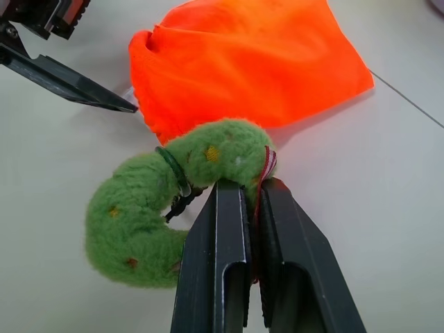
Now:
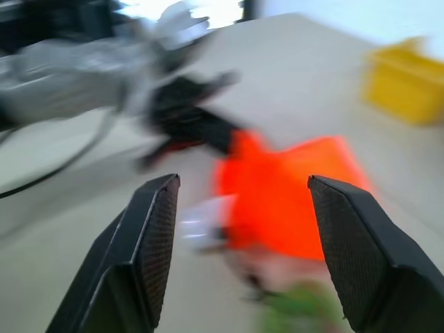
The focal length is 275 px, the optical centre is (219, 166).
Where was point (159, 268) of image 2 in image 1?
on the gripper
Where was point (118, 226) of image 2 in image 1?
on the gripper
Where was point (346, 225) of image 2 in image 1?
on the gripper
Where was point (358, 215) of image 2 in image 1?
on the gripper
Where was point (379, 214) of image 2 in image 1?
on the gripper
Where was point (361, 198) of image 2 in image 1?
on the gripper
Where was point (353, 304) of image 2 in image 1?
on the gripper
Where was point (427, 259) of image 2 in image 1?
on the gripper
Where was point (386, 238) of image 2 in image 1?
on the gripper
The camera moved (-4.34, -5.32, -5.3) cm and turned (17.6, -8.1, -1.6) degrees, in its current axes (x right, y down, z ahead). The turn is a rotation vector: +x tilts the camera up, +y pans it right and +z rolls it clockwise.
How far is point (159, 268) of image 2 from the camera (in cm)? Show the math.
Same point in image 1: it moves with the camera, so can't triangulate
Depth by eye ~ 7.2 cm
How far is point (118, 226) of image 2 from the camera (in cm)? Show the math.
Same point in image 1: it moves with the camera, so can't triangulate
Depth by eye ~ 6.7 cm
